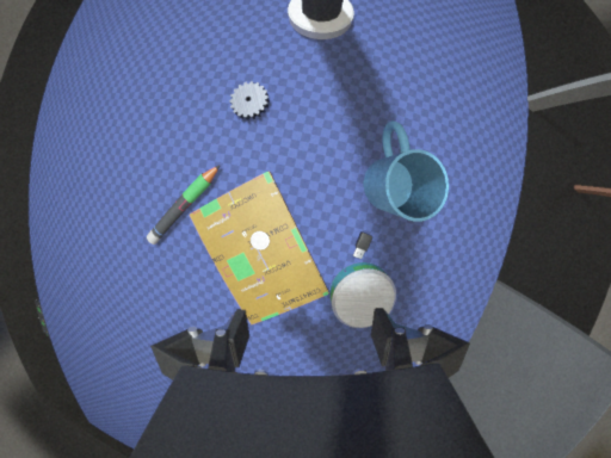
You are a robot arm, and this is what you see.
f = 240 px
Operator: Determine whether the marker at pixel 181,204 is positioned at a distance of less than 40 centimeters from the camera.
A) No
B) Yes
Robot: B) Yes
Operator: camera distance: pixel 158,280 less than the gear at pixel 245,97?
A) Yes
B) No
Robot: B) No
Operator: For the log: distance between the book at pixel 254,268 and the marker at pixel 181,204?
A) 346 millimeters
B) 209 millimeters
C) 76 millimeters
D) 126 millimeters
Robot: D) 126 millimeters
